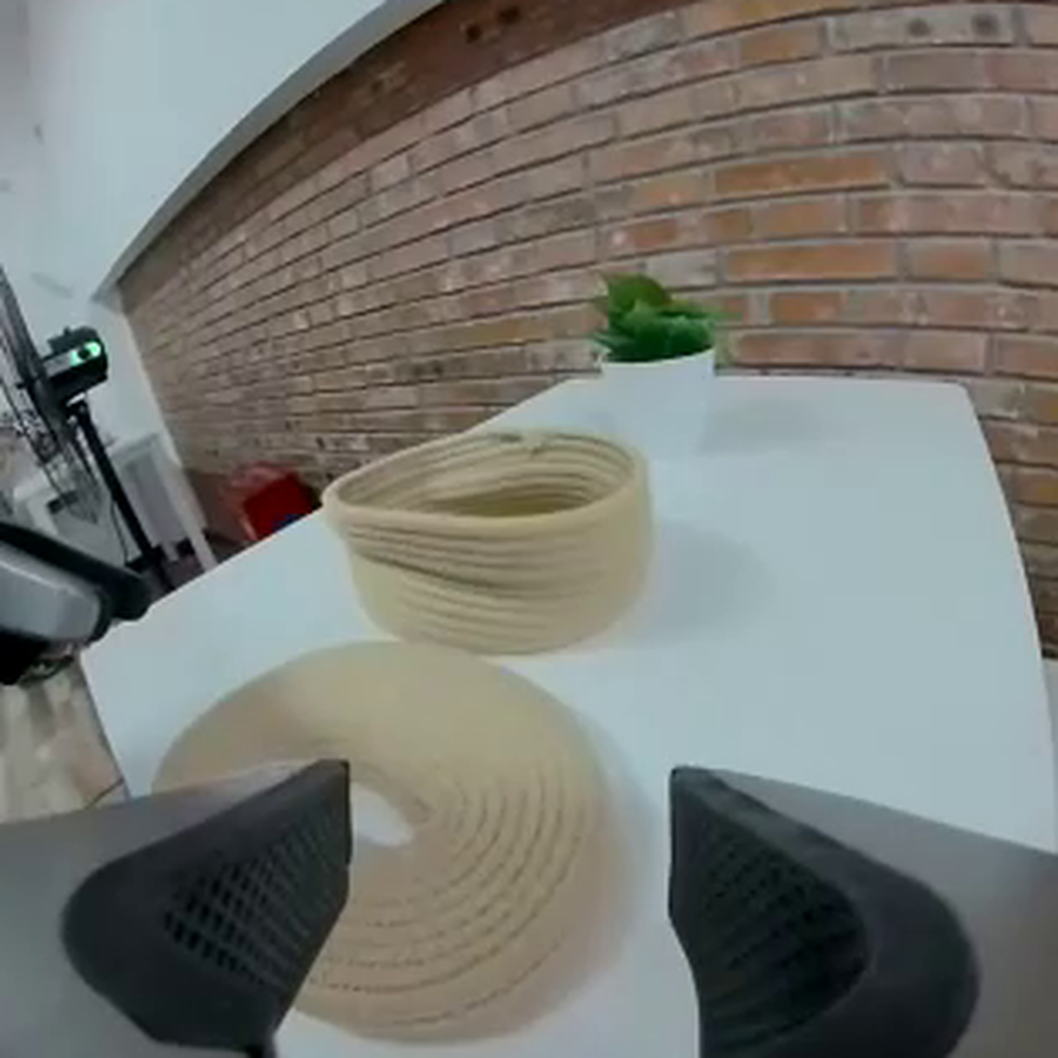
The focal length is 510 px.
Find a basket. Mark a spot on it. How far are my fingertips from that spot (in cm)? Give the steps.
Where the fingertips would meet: pixel (471, 765), depth ≈ 10.7 cm
Basket: pixel (488, 542), depth ≈ 24.5 cm
Forward = object depth - fingertip depth = 24.5 - 10.7 = 13.8 cm
Right of the fingertips ≈ 0.0 cm
Down from the fingertips ≈ -4.5 cm
Distance = √(forward² + right² + down²) = √(13.8² + 0.0² + (-4.5)²) = 14.5 cm
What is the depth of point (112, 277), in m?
1.82
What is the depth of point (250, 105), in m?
0.84
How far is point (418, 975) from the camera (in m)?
0.13
